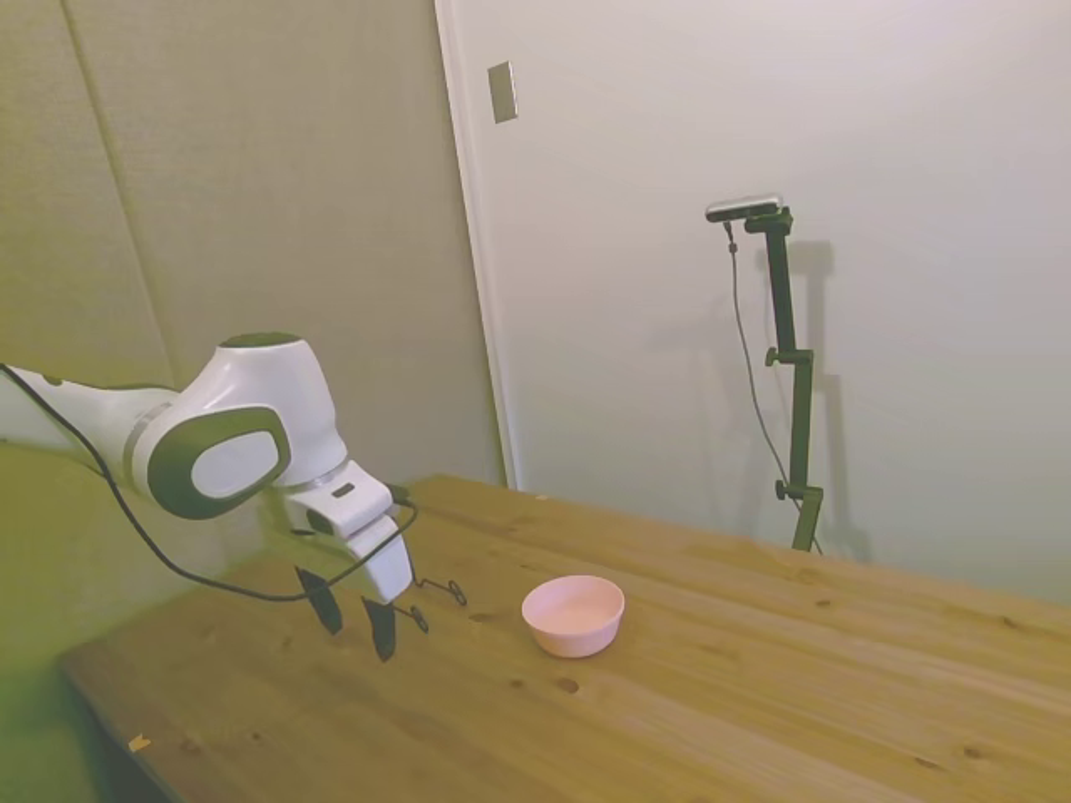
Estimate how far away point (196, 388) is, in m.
0.539
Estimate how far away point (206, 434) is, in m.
0.508
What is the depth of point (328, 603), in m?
0.723
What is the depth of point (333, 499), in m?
0.595
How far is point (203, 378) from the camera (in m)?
0.547
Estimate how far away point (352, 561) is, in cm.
61.3
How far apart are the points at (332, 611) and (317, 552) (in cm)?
11.3
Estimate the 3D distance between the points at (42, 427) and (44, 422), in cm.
0.4
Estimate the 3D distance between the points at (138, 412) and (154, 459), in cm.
7.5
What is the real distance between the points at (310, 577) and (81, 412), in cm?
27.4
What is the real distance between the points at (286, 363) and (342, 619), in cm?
32.8
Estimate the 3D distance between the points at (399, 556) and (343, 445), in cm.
11.8
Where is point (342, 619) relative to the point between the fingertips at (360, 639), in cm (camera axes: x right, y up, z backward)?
-2.8, 1.3, -2.8
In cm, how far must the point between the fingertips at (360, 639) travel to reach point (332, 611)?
4.7
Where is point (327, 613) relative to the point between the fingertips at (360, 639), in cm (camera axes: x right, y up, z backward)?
-4.0, 2.6, -1.0
